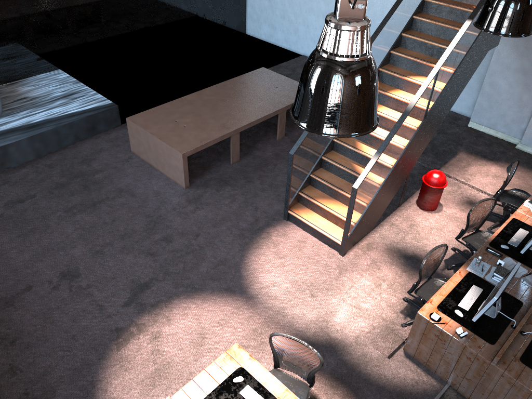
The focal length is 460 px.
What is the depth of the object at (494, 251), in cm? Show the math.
Endpoints: (486, 248), (502, 256)
Real size ≈ 23.4 cm
Size in pixels = √((502 - 486)² + (256 - 248)²) = 18 px
Depth = focal length · real size / size in pixels = 460 · 23.4 / 18 = 598.0 cm
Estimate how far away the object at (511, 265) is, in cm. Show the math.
Endpoints: (502, 259), (523, 274)
Real size ≈ 32.7 cm
Size in pixels = √((523 - 502)² + (274 - 259)²) = 26 px
Depth = focal length · real size / size in pixels = 460 · 32.7 / 26 = 578.5 cm
